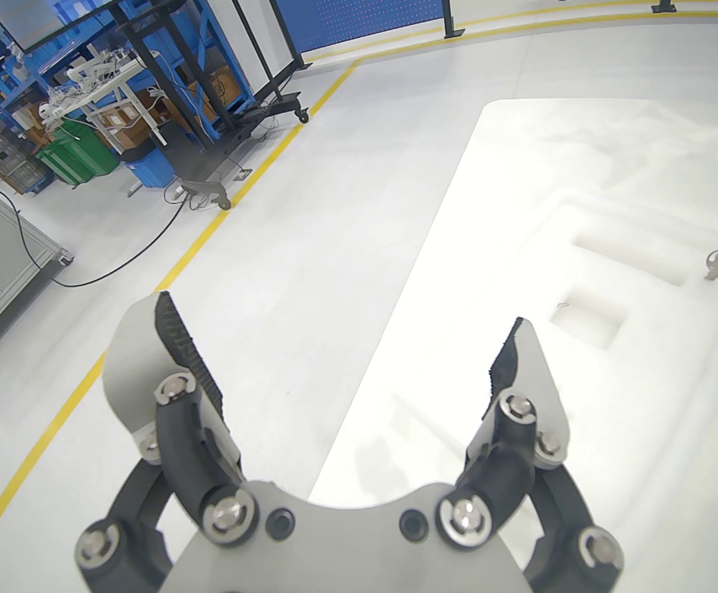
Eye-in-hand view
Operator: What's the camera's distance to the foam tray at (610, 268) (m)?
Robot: 0.290 meters.
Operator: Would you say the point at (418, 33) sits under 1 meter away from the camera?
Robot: No.
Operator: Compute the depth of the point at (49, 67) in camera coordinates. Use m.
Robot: Around 2.561 meters.
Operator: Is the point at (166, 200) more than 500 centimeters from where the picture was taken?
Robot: No.
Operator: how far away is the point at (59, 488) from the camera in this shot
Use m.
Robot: 1.037 meters or so.
